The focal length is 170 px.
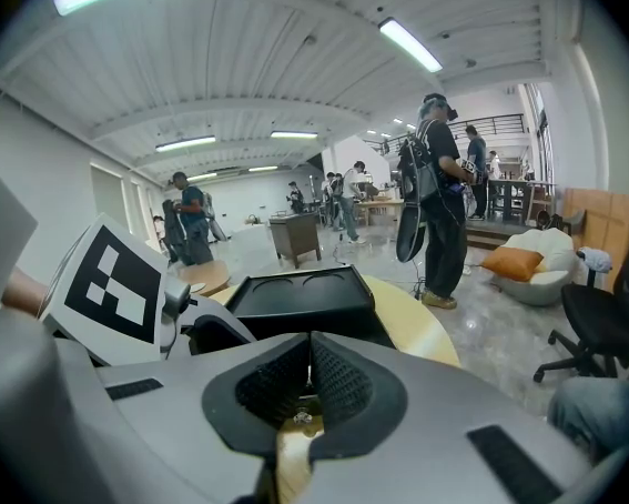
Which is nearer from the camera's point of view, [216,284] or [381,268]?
[216,284]

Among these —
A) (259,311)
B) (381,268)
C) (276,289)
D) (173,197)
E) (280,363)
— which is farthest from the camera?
(173,197)

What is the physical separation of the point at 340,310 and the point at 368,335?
0.236 feet

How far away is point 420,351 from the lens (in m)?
0.233

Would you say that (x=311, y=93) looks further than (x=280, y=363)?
Yes

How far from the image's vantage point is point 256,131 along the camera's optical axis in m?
3.440

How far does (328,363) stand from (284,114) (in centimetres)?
419.1

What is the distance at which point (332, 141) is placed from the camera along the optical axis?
438.4cm

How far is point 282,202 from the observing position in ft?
16.158

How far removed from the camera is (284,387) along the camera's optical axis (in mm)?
81

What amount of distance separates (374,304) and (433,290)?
148.9cm

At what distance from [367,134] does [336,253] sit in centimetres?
419.3

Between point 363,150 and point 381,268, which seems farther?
point 363,150

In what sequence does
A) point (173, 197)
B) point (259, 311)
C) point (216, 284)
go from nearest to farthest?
point (259, 311), point (216, 284), point (173, 197)

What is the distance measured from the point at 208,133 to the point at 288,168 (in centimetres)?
252.3

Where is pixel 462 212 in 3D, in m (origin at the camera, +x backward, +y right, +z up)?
(-0.962, 1.052, 0.276)

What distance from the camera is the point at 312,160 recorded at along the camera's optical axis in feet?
16.210

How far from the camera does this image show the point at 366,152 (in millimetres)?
4626

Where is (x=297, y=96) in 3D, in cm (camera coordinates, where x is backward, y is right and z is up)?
(-241.7, -28.8, 287.7)

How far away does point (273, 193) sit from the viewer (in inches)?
190.38

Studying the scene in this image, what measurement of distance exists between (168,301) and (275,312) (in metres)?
0.188

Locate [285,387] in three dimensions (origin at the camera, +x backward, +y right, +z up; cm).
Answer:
(-8.2, -1.6, -8.0)

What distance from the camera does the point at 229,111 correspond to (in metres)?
2.327
